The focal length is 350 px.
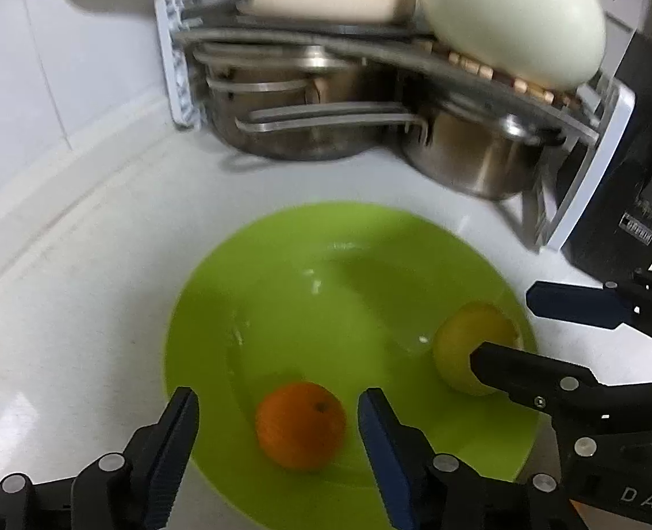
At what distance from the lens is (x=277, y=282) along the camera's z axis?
8.75 inches

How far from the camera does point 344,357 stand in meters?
0.193

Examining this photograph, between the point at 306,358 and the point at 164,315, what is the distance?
94 millimetres

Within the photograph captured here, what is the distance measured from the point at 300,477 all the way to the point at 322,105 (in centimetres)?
25.7

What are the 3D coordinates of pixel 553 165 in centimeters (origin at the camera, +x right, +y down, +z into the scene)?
(29.3, -13.3, 37.4)

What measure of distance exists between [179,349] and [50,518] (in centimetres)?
12.5

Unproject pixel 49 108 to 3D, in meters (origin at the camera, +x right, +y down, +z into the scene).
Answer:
(-0.231, -0.148, 0.217)

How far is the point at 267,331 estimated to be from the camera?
20.0 centimetres

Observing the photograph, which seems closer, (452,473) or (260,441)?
(452,473)

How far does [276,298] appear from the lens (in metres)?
0.215

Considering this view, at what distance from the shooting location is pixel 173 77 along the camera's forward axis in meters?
0.302

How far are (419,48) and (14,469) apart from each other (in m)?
0.396

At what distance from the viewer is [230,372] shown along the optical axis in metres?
0.174

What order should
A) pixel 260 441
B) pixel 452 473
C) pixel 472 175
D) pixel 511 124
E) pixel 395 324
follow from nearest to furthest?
pixel 452 473, pixel 260 441, pixel 395 324, pixel 511 124, pixel 472 175

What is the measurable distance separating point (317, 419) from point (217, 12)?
362 millimetres

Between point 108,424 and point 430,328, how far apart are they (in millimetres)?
198

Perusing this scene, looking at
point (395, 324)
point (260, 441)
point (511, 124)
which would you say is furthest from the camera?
point (511, 124)

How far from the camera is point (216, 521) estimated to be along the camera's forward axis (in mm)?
129

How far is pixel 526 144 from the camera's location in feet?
0.886

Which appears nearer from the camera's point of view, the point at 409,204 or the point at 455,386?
the point at 455,386

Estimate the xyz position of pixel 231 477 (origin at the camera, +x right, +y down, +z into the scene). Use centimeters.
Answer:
(-3.9, 9.3, 13.1)

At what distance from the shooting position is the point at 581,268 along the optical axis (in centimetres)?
27.2
